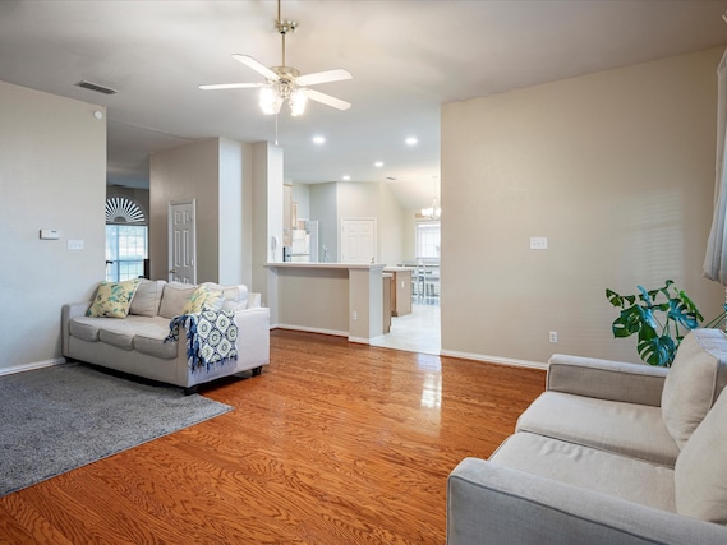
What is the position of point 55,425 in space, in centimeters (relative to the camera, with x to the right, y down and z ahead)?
(-208, 104, 298)

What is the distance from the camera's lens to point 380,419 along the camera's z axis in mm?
3072

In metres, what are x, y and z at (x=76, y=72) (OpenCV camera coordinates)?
(-2.60, -1.82, 3.99)

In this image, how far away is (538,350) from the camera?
433cm

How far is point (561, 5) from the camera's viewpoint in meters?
2.83

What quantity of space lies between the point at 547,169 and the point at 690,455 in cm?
348

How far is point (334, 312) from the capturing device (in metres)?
6.26

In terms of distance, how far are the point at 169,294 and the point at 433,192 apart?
7104 mm

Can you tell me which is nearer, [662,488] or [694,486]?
[694,486]

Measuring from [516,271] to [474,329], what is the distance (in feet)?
2.59

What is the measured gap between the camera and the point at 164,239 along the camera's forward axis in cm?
718

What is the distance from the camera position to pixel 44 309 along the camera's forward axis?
4563 millimetres

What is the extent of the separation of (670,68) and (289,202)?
637 cm

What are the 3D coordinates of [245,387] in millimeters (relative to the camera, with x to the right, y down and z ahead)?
(-1035, 1014, 3846)

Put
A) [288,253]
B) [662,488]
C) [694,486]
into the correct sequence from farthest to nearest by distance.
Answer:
1. [288,253]
2. [662,488]
3. [694,486]

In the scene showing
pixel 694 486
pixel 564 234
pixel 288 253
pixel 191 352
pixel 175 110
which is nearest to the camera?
pixel 694 486

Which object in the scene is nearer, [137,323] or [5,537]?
[5,537]

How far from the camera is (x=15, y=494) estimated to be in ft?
7.08

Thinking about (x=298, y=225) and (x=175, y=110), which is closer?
(x=175, y=110)

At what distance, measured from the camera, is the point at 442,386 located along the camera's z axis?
150 inches

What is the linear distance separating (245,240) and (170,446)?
14.1ft

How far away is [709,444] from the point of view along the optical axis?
3.78 feet

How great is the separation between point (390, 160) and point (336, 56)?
4258 mm
